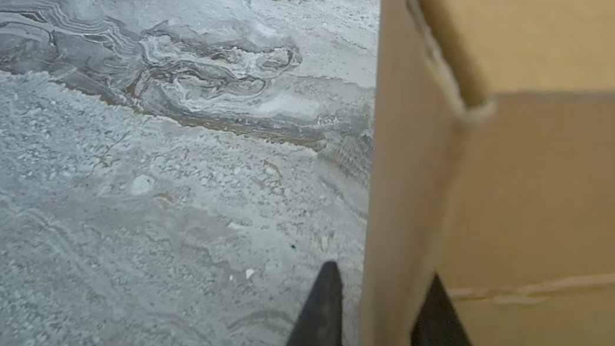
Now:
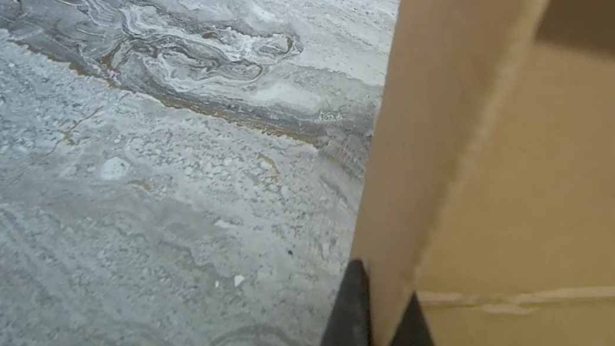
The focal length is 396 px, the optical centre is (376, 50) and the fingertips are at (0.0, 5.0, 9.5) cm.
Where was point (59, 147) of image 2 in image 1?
[96, 170]
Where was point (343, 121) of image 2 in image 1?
[339, 124]
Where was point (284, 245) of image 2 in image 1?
[288, 240]
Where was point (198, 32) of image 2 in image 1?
[208, 54]
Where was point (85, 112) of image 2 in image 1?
[115, 137]
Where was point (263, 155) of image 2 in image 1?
[268, 162]
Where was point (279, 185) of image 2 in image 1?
[283, 187]
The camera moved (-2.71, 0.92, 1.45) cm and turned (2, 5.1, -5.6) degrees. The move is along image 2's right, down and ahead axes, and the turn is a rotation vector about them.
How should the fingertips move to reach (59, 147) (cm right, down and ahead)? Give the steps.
Match in image 1: (96, 170)
Lens distortion: small
Without the rotation = (96, 170) rotated by (-2, -5.1, 5.6) degrees = (24, 162)
Disparity in x = 24 - 59 = -35 px
Pixels from centre = 24 - 376 = -352 px
Depth = (focal length · move right - pixels from centre · move ahead) / disparity = (396 · (-2.71) - (-352) · 1.45) / (-35) = (-1073.16 - (-510.4)) / (-35) = -562.76 / (-35) = 16.1 cm
Right of the camera ≈ -12.9 cm
Down from the camera ≈ 3.7 cm
Offset = (right, down, depth) - fingertips = (-12.9, 3.7, 16.1) - (0.0, 5.0, 9.5) = (-12.9, -1.3, 6.6) cm
Between the fingers? no
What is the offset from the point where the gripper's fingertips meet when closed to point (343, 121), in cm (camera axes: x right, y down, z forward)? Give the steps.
Match in image 1: (339, 124)
Lens distortion: small
Without the rotation = (339, 124) rotated by (-2, -5.1, 5.6) degrees = (295, 134)
Disparity in x = 295 - 343 = -48 px
Pixels from centre = 295 - 376 = -81 px
Depth = (focal length · move right - pixels from centre · move ahead) / disparity = (396 · (-2.71) - (-81) · 1.45) / (-48) = (-1073.16 - (-117.45)) / (-48) = -955.71 / (-48) = 19.9 cm
Right of the camera ≈ -1.7 cm
Down from the camera ≈ 3.4 cm
Offset = (right, down, depth) - fingertips = (-1.7, 3.4, 19.9) - (0.0, 5.0, 9.5) = (-1.7, -1.6, 10.4) cm
Between the fingers? no
